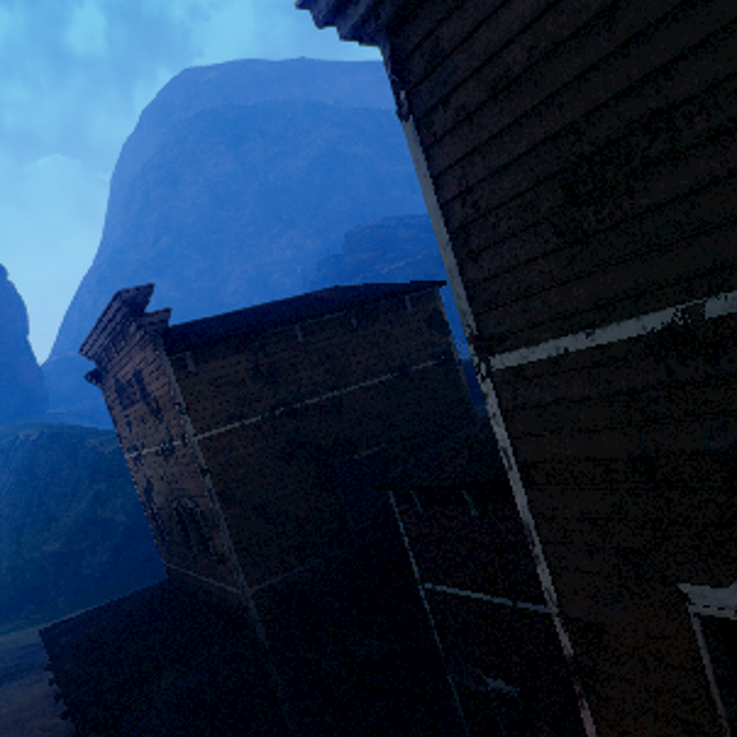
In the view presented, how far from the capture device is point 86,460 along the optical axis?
216ft

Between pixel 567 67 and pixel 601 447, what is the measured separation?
7.77ft

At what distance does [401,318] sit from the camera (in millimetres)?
22248

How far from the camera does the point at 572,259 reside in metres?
4.95

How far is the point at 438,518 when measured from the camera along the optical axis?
538 inches

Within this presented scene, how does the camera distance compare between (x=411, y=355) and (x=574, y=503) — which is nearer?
(x=574, y=503)

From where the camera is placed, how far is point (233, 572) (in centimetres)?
1956

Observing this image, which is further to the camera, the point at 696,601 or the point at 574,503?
the point at 574,503

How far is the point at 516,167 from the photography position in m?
5.21

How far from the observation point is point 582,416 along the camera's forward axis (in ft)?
17.1

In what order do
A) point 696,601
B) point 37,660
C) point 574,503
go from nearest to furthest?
point 696,601
point 574,503
point 37,660

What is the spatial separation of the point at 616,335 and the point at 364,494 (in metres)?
24.8

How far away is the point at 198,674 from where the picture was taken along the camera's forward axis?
89.5 feet

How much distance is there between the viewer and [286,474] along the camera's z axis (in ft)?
66.2

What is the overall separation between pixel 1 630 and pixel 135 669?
40.6 metres

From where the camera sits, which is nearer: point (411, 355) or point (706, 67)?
point (706, 67)

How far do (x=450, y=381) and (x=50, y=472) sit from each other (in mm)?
54504

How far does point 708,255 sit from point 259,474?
16799 mm

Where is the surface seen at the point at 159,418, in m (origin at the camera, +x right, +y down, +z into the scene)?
(-5.50, 1.45, 21.58)

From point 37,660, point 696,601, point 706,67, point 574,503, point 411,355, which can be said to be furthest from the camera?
point 37,660

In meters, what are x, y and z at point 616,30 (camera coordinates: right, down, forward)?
(1.34, -1.78, 4.23)

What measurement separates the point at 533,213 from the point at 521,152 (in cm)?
39

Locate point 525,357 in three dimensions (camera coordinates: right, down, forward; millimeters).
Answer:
(1152, -60, 5584)
